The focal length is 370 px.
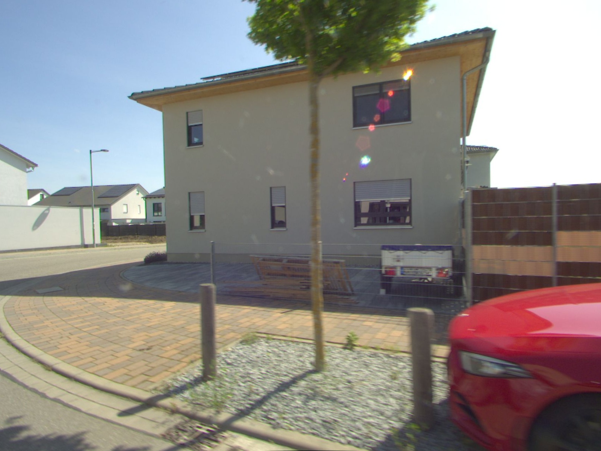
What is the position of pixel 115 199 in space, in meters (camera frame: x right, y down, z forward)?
(-30.36, -4.11, 61.40)

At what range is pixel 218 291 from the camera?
800cm

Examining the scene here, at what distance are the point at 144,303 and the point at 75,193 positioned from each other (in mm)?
70112

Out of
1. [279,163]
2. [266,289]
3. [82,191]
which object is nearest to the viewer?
[266,289]

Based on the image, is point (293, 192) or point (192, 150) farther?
point (192, 150)

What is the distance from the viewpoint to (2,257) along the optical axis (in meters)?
17.8

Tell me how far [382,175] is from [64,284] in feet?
29.9

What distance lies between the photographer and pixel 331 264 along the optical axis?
6591 mm

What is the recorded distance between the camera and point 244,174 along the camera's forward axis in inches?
488

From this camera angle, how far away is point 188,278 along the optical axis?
9823mm

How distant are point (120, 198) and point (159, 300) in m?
61.7

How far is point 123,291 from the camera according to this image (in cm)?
849

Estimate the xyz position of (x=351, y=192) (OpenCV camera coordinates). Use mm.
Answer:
(1547, -959, 11020)

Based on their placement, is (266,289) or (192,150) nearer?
(266,289)

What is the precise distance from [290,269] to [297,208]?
4.76 m

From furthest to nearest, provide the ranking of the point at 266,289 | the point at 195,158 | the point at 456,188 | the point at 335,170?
the point at 195,158 → the point at 335,170 → the point at 456,188 → the point at 266,289

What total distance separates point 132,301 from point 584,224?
7647 mm

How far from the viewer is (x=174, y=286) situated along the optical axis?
884cm

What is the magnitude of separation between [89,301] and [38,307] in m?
0.86

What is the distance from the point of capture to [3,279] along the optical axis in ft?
37.8

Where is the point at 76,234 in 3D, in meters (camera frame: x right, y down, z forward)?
(-14.91, 0.58, 25.01)

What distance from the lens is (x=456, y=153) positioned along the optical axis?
9.89m

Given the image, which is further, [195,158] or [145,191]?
[145,191]
